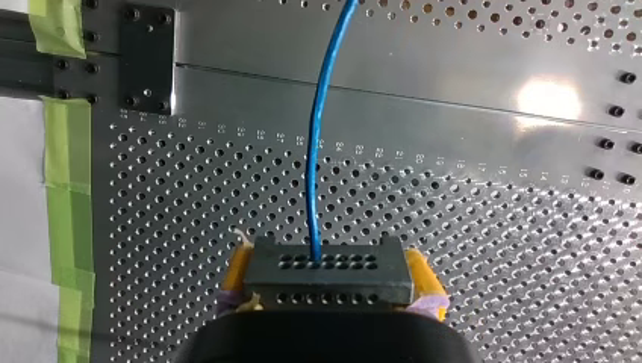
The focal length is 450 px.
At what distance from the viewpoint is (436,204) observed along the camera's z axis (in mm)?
463

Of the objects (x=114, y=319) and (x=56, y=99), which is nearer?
(x=56, y=99)

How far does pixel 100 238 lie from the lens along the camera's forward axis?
0.507 meters

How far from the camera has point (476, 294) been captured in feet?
1.598

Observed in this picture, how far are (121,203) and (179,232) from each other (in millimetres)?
68

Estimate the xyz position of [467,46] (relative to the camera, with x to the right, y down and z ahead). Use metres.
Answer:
(0.131, -0.135, 0.416)

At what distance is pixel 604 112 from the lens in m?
0.424

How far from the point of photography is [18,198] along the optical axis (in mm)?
502

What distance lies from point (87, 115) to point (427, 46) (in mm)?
344

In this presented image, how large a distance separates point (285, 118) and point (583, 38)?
11.01 inches

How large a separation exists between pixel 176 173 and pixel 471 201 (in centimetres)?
30.4

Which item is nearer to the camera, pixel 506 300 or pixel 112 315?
pixel 506 300

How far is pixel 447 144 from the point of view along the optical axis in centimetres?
44.4

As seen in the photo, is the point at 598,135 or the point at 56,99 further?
the point at 56,99

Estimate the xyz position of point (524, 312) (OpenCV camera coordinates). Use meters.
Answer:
(0.216, 0.126, 0.490)

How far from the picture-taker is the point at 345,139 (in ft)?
1.481

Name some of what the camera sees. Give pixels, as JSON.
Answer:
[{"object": "dark block connector", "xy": [329, 271]}, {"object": "cable", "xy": [314, 153]}]

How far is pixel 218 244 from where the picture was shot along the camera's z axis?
19.52 inches
